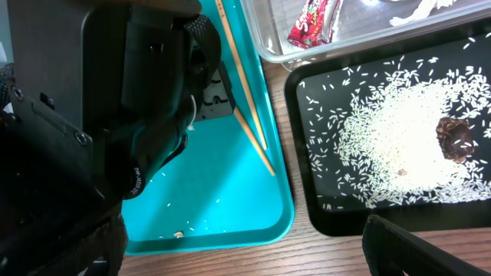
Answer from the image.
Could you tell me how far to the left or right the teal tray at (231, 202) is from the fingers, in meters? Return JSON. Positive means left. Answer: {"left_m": 0.017}
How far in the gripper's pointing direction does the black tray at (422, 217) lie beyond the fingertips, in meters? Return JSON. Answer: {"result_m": 0.137}
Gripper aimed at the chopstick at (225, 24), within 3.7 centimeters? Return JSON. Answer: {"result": false}
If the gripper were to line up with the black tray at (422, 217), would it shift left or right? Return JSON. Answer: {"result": "right"}
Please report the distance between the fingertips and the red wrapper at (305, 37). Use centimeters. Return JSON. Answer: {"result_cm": 22.9}
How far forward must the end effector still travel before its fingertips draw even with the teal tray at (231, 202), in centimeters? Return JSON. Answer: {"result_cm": 19.6}
